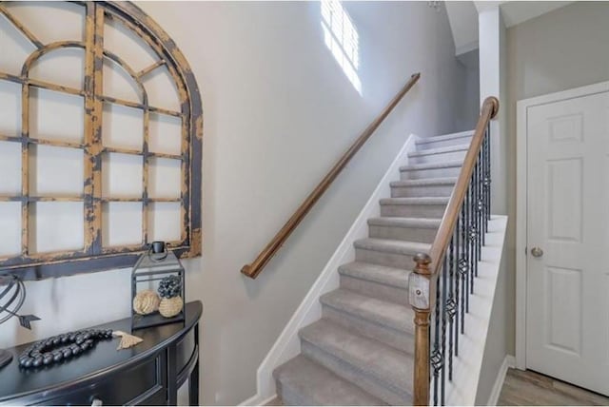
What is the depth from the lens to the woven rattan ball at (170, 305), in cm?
119.9
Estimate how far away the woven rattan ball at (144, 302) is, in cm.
119.5
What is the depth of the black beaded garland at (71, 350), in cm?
94.7
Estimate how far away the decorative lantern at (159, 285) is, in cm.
121.6
